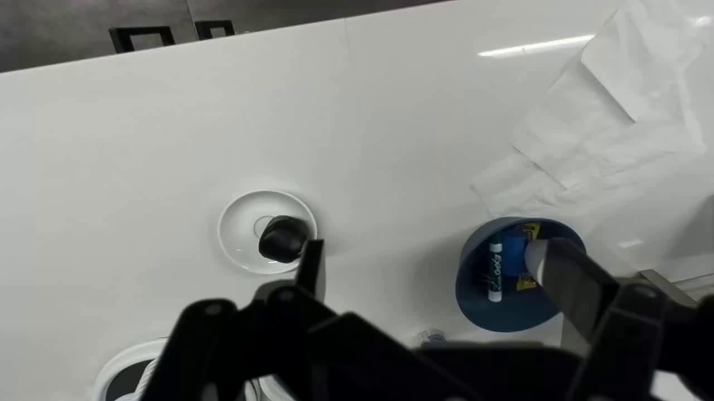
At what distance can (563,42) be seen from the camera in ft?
1.540

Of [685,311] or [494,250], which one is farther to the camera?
[494,250]

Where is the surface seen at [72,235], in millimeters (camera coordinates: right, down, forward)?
(-349, 40, 500)

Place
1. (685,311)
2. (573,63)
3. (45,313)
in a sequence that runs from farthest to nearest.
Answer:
(45,313) → (573,63) → (685,311)

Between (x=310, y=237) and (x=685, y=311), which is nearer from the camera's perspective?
(x=685, y=311)

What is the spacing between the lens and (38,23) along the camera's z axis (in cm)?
110.4

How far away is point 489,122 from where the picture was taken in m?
0.499

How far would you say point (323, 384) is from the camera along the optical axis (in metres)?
0.097

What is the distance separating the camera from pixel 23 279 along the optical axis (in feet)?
1.701

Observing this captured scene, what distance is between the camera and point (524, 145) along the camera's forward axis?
515mm

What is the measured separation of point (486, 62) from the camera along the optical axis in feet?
1.540

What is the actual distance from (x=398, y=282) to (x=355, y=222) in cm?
11.8

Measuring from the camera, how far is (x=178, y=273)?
53.8 centimetres

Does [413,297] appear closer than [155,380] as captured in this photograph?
No

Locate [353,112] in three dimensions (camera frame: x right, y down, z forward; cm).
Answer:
(-0.6, -10.5, 47.6)

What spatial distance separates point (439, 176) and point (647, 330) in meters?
0.436

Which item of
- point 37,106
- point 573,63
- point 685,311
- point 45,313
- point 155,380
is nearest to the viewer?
point 155,380

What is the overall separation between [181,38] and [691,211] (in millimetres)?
1224

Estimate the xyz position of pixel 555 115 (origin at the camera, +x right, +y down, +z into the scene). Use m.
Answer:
(0.243, -0.108, 0.504)

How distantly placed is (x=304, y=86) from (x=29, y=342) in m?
0.514

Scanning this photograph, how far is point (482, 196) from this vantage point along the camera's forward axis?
54.0cm

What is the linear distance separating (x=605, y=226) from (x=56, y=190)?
0.710m

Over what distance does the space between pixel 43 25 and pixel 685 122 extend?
144.6 centimetres
